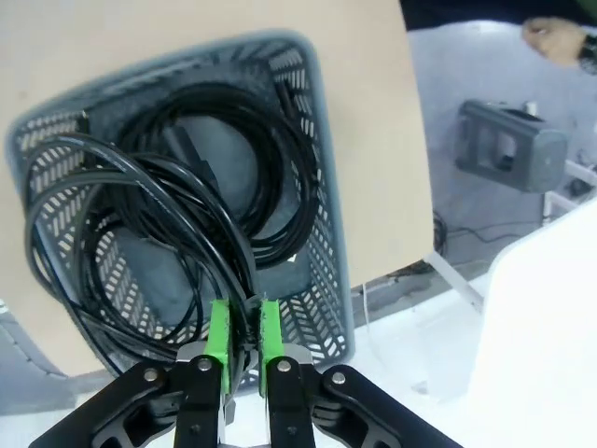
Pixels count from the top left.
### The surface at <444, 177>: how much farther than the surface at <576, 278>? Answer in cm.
84.9 cm

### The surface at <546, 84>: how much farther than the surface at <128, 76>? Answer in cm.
113.5 cm

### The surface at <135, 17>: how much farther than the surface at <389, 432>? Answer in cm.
17.4 cm

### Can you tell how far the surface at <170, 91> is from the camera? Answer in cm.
28.7 cm

